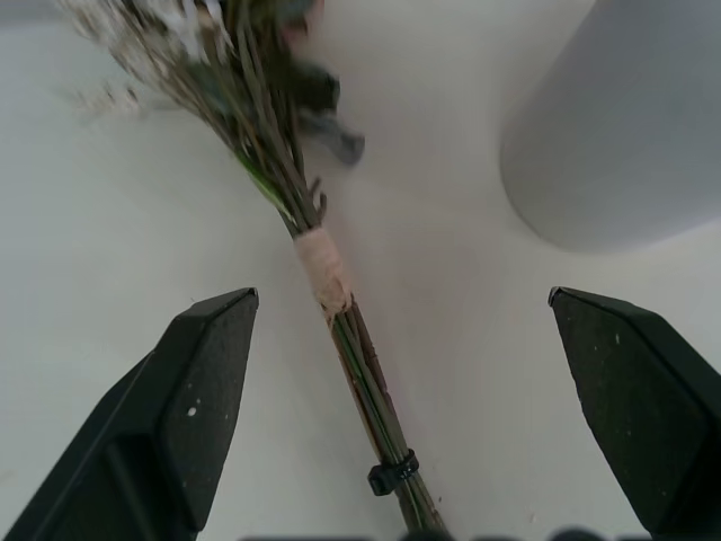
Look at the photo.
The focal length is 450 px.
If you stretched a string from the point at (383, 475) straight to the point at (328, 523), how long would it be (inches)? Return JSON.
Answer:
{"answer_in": 1.2}
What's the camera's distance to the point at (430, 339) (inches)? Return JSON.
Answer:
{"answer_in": 7.0}
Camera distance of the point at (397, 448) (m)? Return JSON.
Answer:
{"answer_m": 0.153}
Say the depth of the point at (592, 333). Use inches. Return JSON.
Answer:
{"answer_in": 3.4}
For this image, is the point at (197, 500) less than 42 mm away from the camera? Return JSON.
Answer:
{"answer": false}
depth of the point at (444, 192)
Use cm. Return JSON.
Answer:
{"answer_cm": 19.8}
